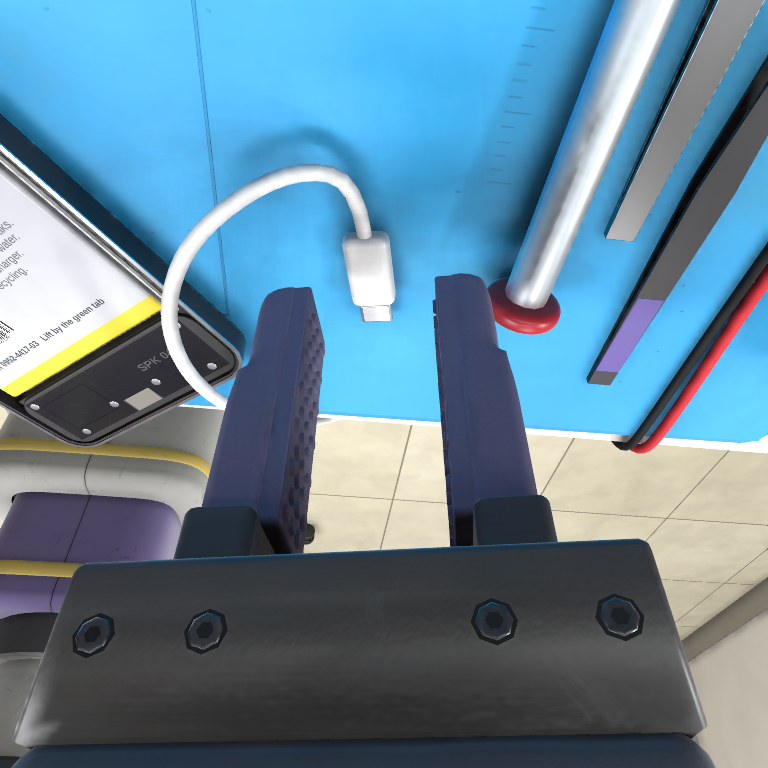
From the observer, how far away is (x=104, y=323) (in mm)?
155

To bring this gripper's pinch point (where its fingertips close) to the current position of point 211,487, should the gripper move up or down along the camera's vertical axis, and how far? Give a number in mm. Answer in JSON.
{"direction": "down", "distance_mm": 32}

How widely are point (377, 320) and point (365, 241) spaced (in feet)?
0.082

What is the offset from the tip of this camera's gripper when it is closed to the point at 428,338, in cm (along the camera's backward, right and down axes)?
(-3.9, 1.4, 0.3)

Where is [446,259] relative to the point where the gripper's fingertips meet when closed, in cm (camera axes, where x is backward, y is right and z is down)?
(-1.9, 1.7, -1.5)

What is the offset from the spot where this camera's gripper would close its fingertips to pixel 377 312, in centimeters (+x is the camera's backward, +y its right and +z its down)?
(-2.6, 0.0, -0.3)

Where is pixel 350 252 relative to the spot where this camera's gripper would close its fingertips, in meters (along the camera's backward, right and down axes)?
(-0.011, -0.006, -0.015)

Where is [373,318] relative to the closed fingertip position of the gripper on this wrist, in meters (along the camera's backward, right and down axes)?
(-0.028, -0.001, -0.001)

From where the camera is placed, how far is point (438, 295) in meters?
0.117

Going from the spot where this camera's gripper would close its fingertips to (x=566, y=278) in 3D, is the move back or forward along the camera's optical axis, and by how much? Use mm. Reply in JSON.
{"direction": "forward", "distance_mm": 23}

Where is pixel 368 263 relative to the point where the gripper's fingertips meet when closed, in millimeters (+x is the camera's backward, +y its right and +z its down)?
(-13, -2, -13)

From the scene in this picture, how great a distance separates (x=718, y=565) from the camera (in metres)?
1.988

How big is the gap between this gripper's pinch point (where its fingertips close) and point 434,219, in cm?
2.8

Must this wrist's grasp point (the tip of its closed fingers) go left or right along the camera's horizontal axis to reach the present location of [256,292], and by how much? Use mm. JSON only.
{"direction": "left", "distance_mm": 32}

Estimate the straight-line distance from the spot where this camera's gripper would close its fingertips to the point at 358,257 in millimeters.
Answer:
19

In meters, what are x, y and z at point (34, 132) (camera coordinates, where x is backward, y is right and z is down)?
(-0.125, -0.073, -0.052)

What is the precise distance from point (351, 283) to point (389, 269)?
10 mm

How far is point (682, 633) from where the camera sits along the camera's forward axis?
7.989ft

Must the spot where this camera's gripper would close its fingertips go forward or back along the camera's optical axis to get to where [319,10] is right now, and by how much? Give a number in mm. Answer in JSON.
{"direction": "back", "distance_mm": 21}
